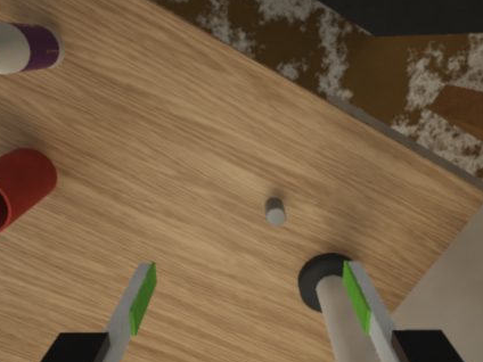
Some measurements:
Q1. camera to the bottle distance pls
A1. 31.7 cm

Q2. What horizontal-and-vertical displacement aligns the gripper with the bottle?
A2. 21.3 cm left and 10.7 cm up

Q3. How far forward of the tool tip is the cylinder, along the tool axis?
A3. 25.6 cm

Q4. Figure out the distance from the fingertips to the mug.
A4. 32.6 cm

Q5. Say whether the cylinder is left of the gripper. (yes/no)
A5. no

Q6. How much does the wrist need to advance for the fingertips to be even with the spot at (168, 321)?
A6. 29.4 cm

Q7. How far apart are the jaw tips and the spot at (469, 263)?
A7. 40.6 cm

